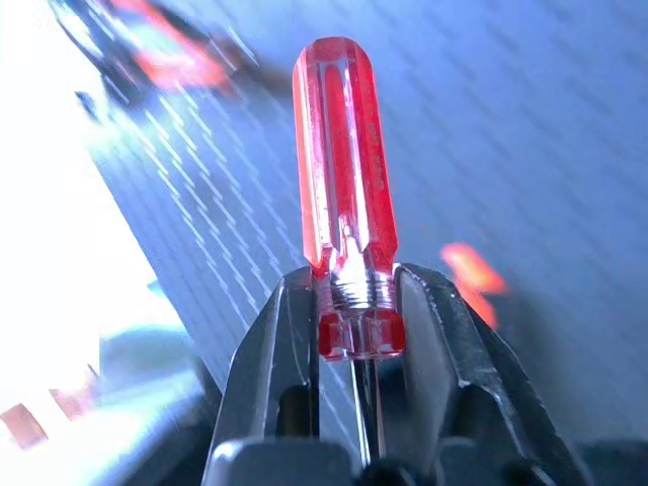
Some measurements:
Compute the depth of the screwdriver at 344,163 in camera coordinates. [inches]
Somewhere near 4.1 in.
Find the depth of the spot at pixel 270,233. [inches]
Approximately 12.3 in.
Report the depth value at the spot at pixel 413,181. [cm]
24.0 cm or so.
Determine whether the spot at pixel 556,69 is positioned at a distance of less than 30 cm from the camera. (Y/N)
Y
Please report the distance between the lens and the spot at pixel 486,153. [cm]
Roughly 21.5 cm from the viewpoint.
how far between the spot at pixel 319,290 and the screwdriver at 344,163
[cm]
My estimate is 3.4 cm.
